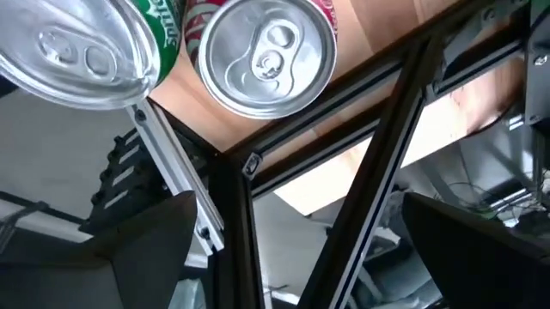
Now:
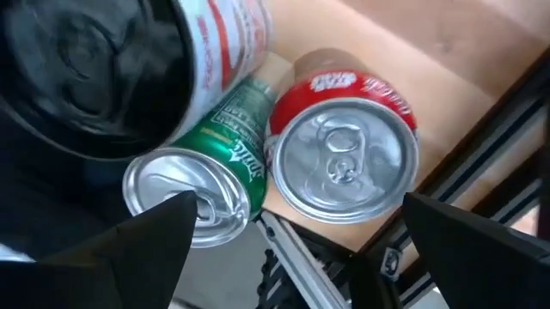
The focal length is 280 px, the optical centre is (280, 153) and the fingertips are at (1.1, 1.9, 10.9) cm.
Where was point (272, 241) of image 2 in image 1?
[141, 125]
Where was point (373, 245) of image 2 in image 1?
[240, 148]
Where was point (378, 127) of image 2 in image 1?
[312, 34]
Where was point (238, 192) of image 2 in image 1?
[151, 54]
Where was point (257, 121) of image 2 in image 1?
out of view
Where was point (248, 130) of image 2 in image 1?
out of view
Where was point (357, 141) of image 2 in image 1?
[290, 39]
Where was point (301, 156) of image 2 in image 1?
[234, 38]
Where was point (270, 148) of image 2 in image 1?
[200, 16]
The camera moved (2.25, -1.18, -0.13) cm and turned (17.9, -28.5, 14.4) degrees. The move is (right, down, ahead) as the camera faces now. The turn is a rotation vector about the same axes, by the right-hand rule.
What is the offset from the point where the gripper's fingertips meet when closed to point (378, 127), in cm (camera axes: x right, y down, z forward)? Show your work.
Same point in image 1: (312, 34)
Lens distortion: small
Corrected for the turn = (312, 34) rotated by (-17.9, 28.5, -14.4) degrees = (439, 94)
Parallax in x = 439 − 378 = 61 px
Pixels from centre = 439 − 280 = 159 px
Depth = (focal length × move right − pixels from centre × move ahead) ÷ parallax = (280 × 2.25 − 159 × (-0.13)) ÷ 61 = (630 − (-20.67)) ÷ 61 = 650.67 ÷ 61 = 10.7 cm
Right of the camera = (x − centre x) × depth ÷ focal length = (378 − 280) × 10.7 ÷ 280 = 3.7 cm
Down from the camera = (y − centre y) × depth ÷ focal length = (127 − 153) × 10.7 ÷ 280 = -1.0 cm
From the fingertips = (right, down, depth) − fingertips = (3.7, -1.0, 10.7) − (1.1, 1.9, 10.9) = (2.6, -2.9, -0.2) cm
Between the fingers? no
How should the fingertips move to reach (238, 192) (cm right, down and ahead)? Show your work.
Same point in image 1: (151, 54)
Lens distortion: small
Corrected for the turn = (151, 54) rotated by (-17.9, 28.5, -14.4) degrees = (293, 165)
Parallax in x = 293 − 238 = 55 px
Pixels from centre = 293 − 280 = 13 px
Depth = (focal length × move right − pixels from centre × move ahead) ÷ parallax = (280 × 2.25 − 13 × (-0.13)) ÷ 55 = (630 − (-1.69)) ÷ 55 = 631.69 ÷ 55 = 11.5 cm
Right of the camera = (x − centre x) × depth ÷ focal length = (238 − 280) × 11.5 ÷ 280 = -1.7 cm
Down from the camera = (y − centre y) × depth ÷ focal length = (192 − 153) × 11.5 ÷ 280 = 1.6 cm
From the fingertips = (right, down, depth) − fingertips = (-1.7, 1.6, 11.5) − (1.1, 1.9, 10.9) = (-2.8, -0.3, 0.6) cm
Between the fingers? maybe
